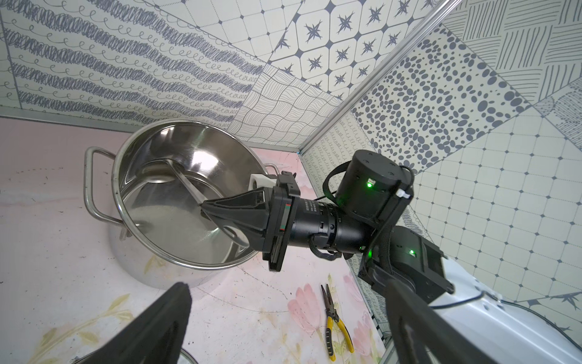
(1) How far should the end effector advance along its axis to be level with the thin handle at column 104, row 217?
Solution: 12.4 cm more.
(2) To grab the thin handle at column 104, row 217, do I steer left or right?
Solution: Should be left.
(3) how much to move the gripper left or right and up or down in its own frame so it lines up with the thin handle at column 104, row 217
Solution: It's 20.7 cm left and 5.4 cm down.
